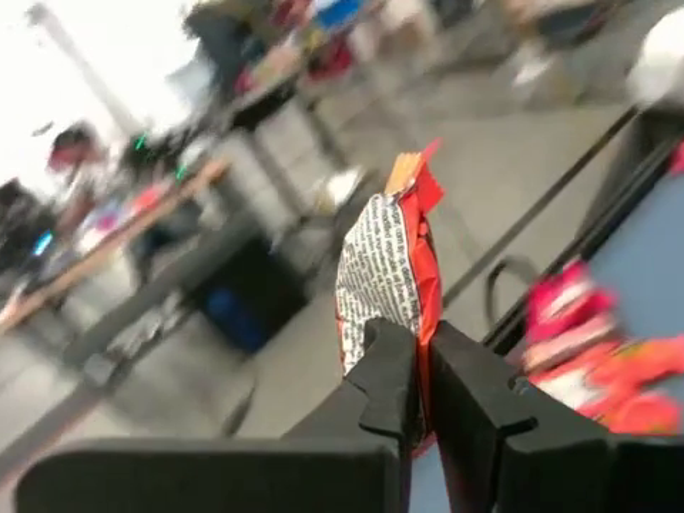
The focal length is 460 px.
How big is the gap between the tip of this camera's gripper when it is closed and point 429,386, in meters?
0.017

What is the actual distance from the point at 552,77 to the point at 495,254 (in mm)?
2118

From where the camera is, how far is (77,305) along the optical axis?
105.24 inches

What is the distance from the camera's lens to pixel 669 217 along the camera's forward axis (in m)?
0.447

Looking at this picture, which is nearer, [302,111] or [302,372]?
[302,372]

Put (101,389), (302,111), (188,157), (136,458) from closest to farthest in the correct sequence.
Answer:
(136,458) → (101,389) → (188,157) → (302,111)

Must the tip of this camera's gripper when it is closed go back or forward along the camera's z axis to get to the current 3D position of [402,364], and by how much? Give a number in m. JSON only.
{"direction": "back", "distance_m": 0.032}

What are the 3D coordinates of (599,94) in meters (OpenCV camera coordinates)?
(1.603, -1.010, 2.734)

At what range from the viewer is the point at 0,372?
13.151 ft

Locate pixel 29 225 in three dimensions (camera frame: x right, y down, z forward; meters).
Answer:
(-2.116, -0.208, 3.322)

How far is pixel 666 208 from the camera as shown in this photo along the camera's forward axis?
1.504 feet

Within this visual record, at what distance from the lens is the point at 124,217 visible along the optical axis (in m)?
2.658

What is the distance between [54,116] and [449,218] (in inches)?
116.48

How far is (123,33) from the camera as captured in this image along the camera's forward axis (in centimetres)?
355.5

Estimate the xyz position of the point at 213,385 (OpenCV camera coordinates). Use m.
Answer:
(-0.654, 0.662, 2.423)

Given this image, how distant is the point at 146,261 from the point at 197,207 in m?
0.420

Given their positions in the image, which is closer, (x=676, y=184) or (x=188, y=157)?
(x=676, y=184)

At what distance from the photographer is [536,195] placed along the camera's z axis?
86.41 inches

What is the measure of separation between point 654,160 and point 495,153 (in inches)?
96.94

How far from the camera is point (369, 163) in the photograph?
3.787m

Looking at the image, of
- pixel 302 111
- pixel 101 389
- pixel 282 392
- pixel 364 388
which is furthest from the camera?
pixel 302 111

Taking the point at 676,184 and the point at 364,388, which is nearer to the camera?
the point at 364,388

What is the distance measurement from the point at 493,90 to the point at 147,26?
277.6cm

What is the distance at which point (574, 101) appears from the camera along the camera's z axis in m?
2.832

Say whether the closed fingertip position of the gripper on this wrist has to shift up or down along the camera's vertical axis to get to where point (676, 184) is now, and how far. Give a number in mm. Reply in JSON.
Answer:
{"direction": "up", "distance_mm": 101}

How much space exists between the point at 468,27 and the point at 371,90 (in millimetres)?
1286

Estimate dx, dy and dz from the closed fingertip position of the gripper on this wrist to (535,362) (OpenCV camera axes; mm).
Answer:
(146, 71, 274)
